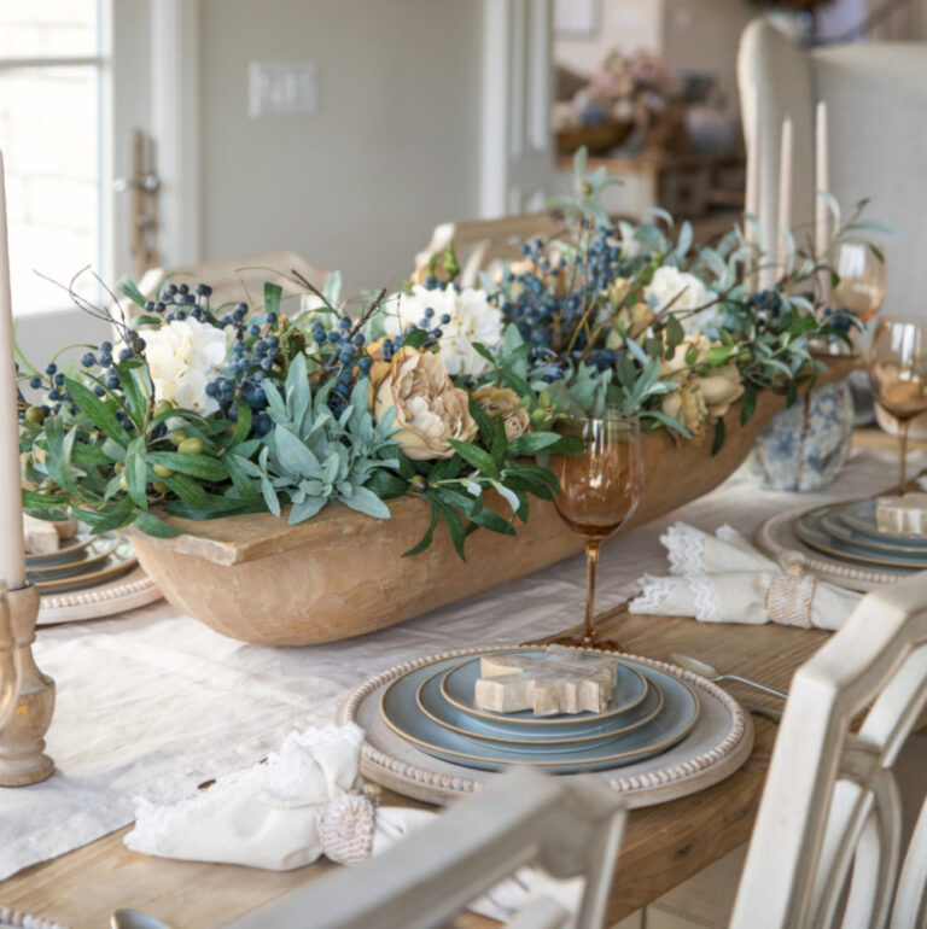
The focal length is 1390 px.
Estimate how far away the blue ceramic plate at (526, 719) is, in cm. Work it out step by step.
Opposite edges: (440, 681), (640, 705)
Actual size ≈ 14.2 cm
Size in pixels = sqrt((640 - 440)^2 + (705 - 681)^2) = 201 px
Depth = focal length * actual size / size in pixels = 1390 * 14.2 / 201 = 98.2 cm
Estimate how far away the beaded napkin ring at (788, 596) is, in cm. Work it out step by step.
Opposite edges: (793, 564), (793, 626)
Actual size ≈ 5.7 cm
Size in pixels = 626 - 564 = 62 px
Depth = focal length * actual size / size in pixels = 1390 * 5.7 / 62 = 127.8 cm
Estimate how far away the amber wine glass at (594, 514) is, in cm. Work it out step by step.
Opposite edges: (599, 418), (599, 649)
Actual size ≈ 18.6 cm
Size in pixels = 649 - 418 = 231 px
Depth = focal length * actual size / size in pixels = 1390 * 18.6 / 231 = 111.9 cm
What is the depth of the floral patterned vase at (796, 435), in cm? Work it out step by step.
Opposite edges: (818, 388), (818, 490)
Actual size ≈ 12.9 cm
Size in pixels = 490 - 388 = 102 px
Depth = focal length * actual size / size in pixels = 1390 * 12.9 / 102 = 175.8 cm
